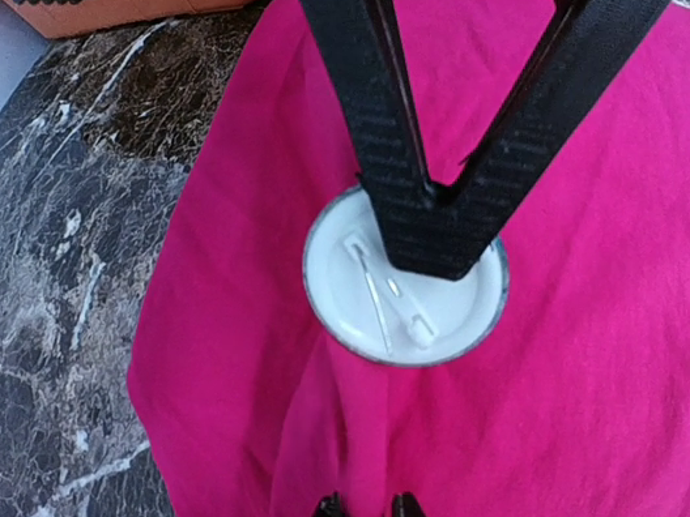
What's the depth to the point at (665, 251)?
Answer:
around 14.2 centimetres
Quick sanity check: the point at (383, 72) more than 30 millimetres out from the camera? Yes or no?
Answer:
yes
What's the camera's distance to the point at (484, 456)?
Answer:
around 12.4 centimetres
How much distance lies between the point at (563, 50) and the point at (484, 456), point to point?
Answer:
around 11.5 centimetres
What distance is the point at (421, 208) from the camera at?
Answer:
around 7.7 centimetres
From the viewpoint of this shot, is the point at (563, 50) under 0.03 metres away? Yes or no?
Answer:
no
